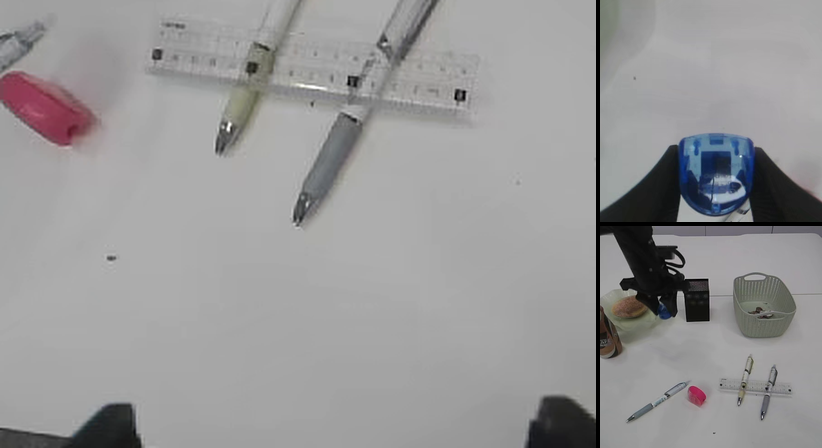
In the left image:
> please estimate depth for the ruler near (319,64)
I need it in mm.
I'd estimate 415mm.
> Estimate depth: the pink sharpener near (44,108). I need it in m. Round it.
The camera is 0.43m from the pink sharpener near (44,108).
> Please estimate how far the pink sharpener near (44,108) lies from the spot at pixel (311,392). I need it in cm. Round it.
Roughly 18cm.
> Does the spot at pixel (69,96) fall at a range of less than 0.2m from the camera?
nope
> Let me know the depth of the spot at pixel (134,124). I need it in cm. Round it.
I'd say 45cm.
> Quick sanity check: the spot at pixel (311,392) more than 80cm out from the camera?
nope
